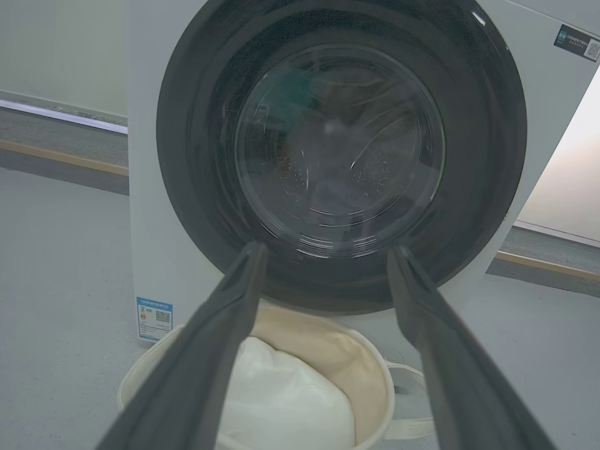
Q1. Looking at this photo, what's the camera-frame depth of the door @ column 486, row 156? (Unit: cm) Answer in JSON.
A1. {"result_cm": 37.3}

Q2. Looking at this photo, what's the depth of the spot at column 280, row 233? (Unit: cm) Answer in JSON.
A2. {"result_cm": 48.2}

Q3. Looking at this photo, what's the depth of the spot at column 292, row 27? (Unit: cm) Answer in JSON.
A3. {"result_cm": 34.1}

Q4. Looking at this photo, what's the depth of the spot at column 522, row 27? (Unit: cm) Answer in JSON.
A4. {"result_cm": 32.1}

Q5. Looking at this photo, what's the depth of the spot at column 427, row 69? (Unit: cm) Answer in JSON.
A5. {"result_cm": 35.6}

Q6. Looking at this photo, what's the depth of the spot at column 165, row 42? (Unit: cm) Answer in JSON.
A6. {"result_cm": 35.9}

